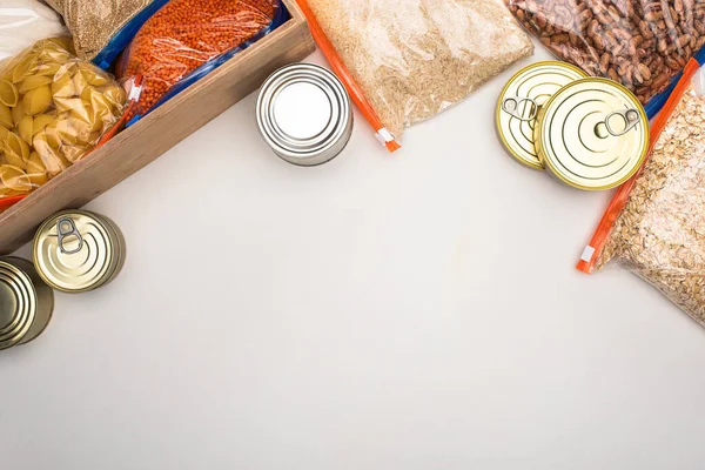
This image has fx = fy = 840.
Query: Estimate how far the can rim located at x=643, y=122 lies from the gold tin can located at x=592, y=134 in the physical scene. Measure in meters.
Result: 0.04 m
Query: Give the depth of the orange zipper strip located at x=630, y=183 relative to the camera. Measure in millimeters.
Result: 714 mm
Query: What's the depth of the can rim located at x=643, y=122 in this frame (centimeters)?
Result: 69 cm
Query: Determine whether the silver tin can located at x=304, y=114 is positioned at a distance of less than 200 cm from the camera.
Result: Yes
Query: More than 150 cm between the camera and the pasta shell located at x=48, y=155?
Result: No
